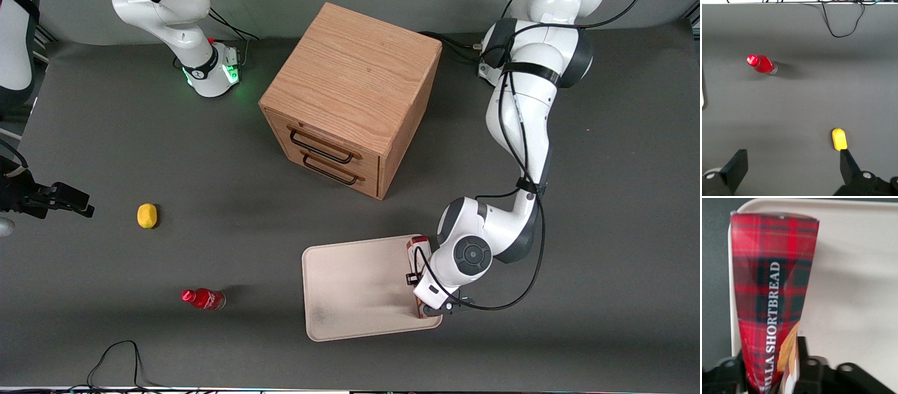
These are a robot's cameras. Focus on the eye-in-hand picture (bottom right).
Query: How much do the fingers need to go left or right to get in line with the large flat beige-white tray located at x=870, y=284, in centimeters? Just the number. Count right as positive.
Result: 9.8
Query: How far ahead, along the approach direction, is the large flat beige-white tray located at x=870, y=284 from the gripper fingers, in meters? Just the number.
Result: 0.056
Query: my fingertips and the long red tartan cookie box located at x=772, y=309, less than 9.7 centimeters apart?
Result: Yes.
